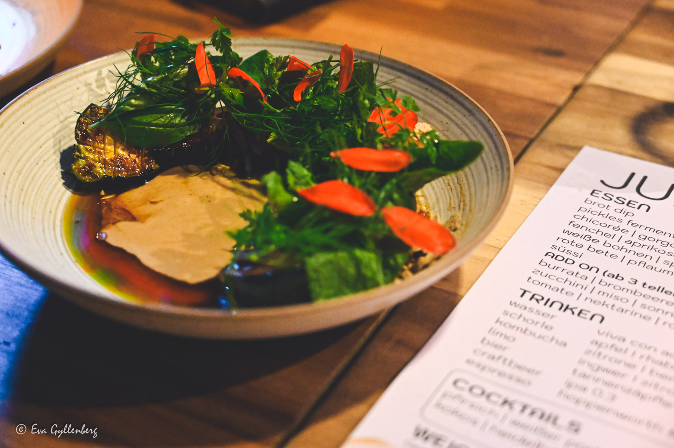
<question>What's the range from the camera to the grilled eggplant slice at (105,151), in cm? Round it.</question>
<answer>34 cm</answer>
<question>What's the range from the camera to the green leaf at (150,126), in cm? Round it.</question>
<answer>35 cm</answer>
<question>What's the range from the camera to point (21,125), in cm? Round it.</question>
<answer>33 cm</answer>
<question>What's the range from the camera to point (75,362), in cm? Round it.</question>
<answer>27 cm</answer>
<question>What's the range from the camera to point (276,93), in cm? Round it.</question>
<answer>35 cm</answer>
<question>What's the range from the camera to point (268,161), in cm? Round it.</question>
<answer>36 cm</answer>
